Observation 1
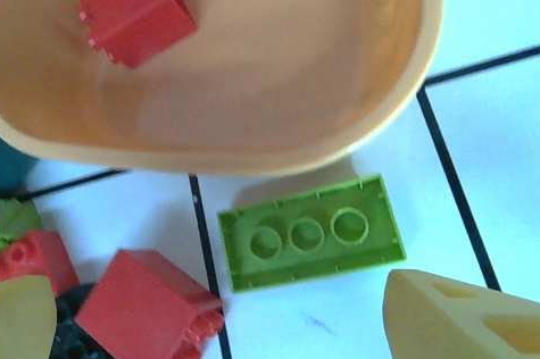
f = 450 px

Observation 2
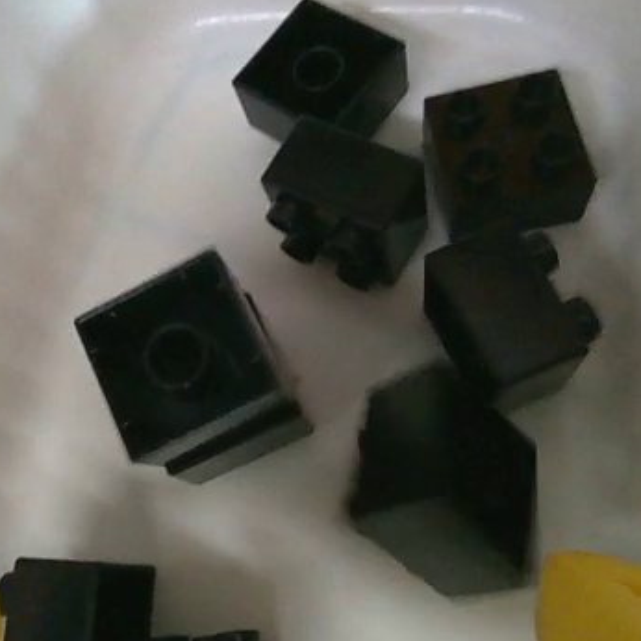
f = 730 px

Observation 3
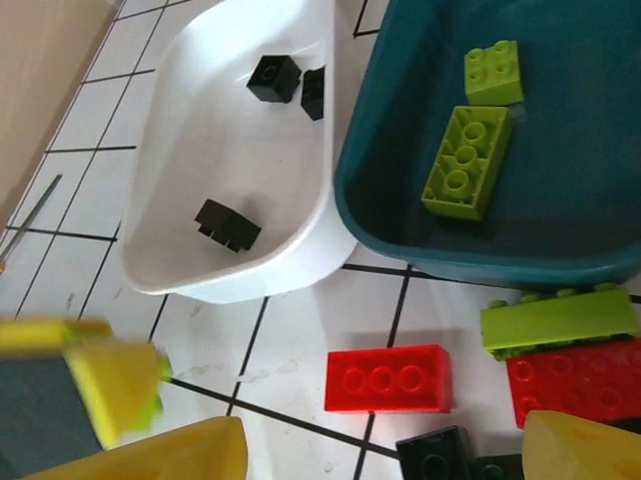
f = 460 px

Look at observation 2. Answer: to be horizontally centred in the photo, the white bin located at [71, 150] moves right.
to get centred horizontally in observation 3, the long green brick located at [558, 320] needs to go left.
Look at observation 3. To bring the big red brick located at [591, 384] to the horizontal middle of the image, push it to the left.
